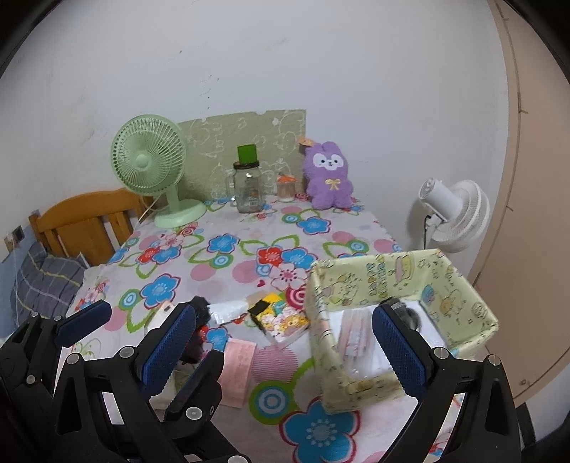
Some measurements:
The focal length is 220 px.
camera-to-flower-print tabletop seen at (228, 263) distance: 42 cm
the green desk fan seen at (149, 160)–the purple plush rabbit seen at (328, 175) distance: 47 cm
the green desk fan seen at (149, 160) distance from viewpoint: 42 cm
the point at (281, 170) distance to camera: 69 cm
